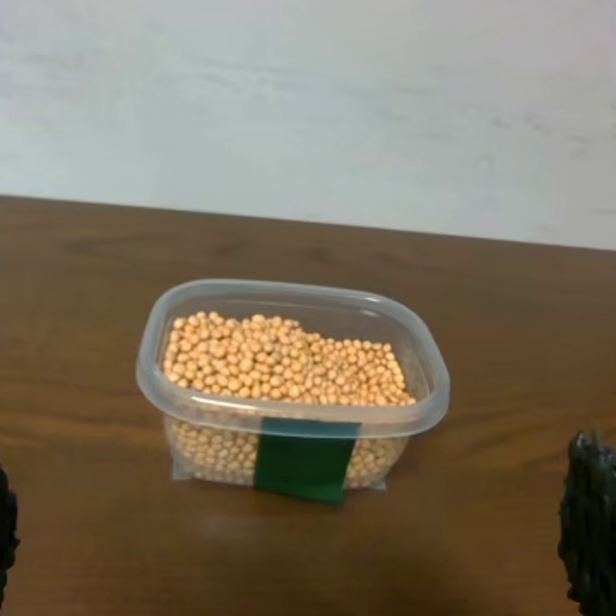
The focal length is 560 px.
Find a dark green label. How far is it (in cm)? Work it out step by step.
Pixel: (303, 462)
Edges: (258, 446), (347, 465)
Apparent size = √((347 − 258)² + (465 − 446)²) = 91 px
Real size ≈ 4.6 cm
Distance from the camera = focal length × real size ÷ apparent size = 560 × 4.6 ÷ 91 = 28.3 cm
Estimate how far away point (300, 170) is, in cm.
59.7
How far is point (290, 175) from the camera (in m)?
0.599
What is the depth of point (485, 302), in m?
0.507
